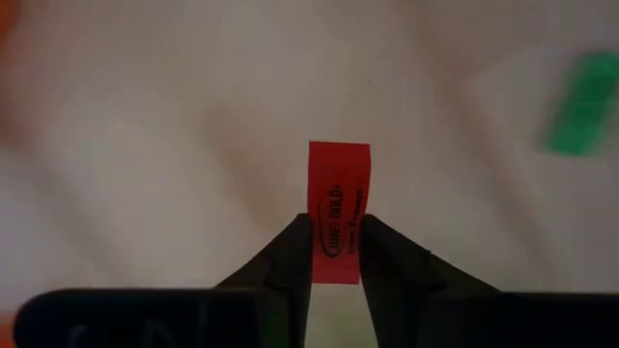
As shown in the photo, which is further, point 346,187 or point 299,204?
point 299,204

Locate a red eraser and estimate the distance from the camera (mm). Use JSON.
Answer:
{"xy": [338, 193], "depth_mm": 95}

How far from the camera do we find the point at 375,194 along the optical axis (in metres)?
0.18

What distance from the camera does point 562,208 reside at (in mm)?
166

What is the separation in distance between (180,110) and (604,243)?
248mm

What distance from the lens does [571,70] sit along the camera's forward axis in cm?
14.9

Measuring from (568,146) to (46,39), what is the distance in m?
0.30

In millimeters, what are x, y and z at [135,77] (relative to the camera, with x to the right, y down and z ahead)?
(-104, -59, 184)

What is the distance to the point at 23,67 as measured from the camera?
19.3 cm

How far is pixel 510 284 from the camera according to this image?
0.595 ft

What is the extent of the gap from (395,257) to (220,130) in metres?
0.14

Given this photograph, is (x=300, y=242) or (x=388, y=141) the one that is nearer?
(x=300, y=242)

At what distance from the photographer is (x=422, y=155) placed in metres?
0.17

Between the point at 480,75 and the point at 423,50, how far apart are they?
0.102 feet

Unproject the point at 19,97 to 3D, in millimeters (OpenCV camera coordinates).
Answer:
(-188, -51, 199)

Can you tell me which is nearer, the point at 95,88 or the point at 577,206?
the point at 577,206

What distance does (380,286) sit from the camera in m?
0.08

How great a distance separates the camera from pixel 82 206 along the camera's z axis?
8.41 inches
